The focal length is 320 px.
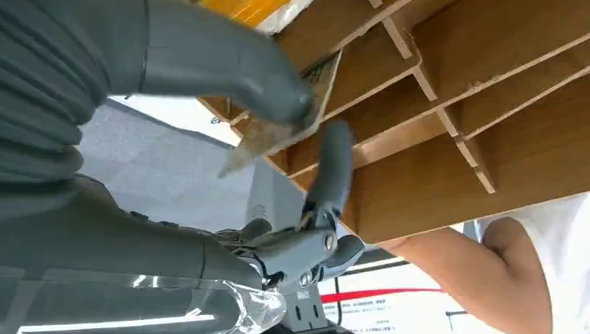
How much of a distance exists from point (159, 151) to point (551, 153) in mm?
1892

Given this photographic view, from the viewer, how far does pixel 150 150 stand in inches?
70.91

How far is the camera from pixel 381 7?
0.12m

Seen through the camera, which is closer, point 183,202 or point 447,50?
point 447,50

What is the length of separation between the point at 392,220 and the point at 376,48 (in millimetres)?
120

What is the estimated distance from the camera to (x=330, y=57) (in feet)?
0.45

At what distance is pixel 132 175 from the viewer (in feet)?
6.79

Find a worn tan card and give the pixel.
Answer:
[316,86]

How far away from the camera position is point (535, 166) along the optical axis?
0.17 meters

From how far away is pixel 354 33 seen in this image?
127 mm

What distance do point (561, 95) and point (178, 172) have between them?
2132 millimetres

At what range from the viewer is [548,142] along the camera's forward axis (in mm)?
173

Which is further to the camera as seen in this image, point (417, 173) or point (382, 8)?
point (417, 173)

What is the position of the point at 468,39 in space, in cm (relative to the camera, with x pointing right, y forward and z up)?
(7.9, 14.4, 5.9)

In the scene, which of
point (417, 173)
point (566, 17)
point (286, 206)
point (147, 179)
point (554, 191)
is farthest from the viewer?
point (147, 179)

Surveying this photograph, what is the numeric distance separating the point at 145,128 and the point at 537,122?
66.40 inches

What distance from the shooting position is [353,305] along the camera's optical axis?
5450 millimetres

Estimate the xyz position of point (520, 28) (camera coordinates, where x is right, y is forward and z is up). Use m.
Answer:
(0.093, 0.128, 0.057)
